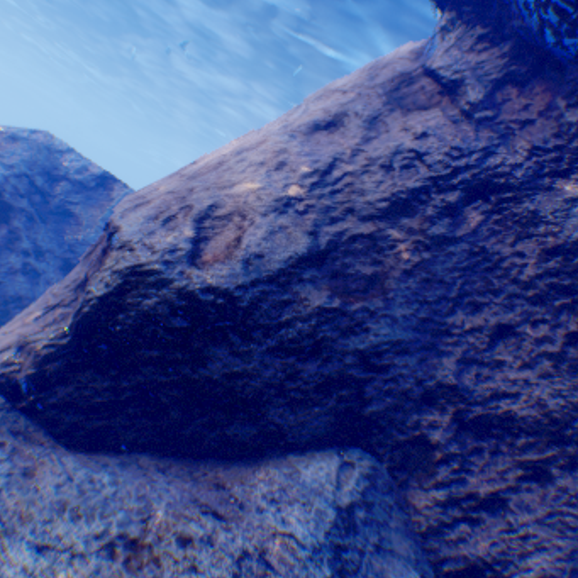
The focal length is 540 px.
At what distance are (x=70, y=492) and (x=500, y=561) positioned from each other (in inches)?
108

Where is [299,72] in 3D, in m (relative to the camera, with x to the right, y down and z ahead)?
(0.38, -8.26, 19.43)

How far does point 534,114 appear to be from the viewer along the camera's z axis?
162 inches

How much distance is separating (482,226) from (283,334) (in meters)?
1.71

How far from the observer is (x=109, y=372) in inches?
157

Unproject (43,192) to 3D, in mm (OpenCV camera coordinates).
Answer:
(-3630, -1448, 7674)

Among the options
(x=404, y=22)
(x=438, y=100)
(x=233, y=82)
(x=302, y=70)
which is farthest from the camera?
(x=233, y=82)

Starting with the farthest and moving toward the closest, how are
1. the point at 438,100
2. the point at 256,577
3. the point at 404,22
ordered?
the point at 404,22 > the point at 438,100 > the point at 256,577

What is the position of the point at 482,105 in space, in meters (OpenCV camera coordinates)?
(1.56, -1.50, 4.29)

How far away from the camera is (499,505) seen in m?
4.02

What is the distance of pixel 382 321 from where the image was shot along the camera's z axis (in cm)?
405

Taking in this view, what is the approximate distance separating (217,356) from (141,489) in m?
0.92

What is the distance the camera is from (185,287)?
145 inches

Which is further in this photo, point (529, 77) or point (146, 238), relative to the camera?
point (529, 77)

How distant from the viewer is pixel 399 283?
412 centimetres

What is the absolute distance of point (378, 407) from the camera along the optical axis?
413cm

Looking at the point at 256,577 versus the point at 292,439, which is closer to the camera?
the point at 256,577

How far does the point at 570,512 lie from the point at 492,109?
2.85m

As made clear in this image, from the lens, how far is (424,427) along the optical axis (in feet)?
13.6

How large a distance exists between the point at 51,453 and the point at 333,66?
16.7 metres

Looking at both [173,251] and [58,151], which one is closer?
[173,251]

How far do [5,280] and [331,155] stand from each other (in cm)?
484

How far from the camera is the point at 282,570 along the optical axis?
332 centimetres
